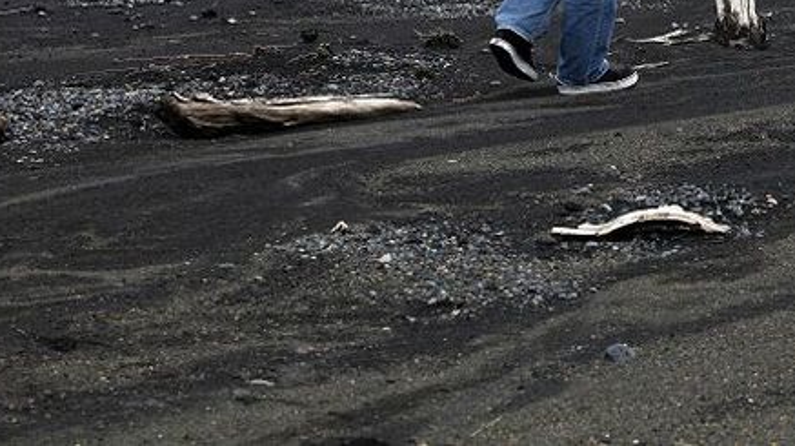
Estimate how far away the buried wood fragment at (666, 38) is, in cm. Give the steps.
Edge pixels: (630, 41), (711, 34)
Actual size ≈ 38.8 cm
Apparent size = √((711 − 630)² + (41 − 34)²) = 81 px
Focal length ≈ 3400 px
Distance = focal length × actual size ÷ apparent size = 3400 × 38.8 ÷ 81 = 1628.6 cm
